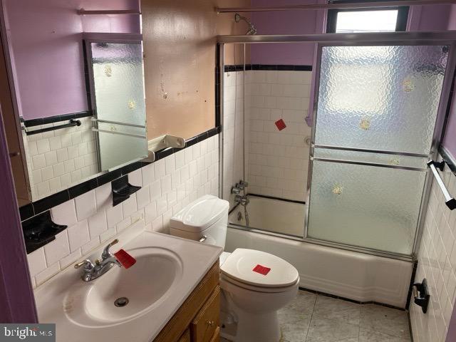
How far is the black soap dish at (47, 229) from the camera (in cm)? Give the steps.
Endpoints: (25, 248), (67, 226)
Actual size ≈ 16.7 cm
Size in the image = √((67 − 25)² + (248 − 226)²) = 47 px
Focal length ≈ 360 px
Depth = focal length × actual size ÷ size in the image = 360 × 16.7 ÷ 47 = 127.9 cm
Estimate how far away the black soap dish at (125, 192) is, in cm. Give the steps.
Endpoints: (112, 205), (141, 187)
Actual size ≈ 15.9 cm
Size in the image = √((141 − 112)² + (205 − 187)²) = 34 px
Depth = focal length × actual size ÷ size in the image = 360 × 15.9 ÷ 34 = 168.4 cm
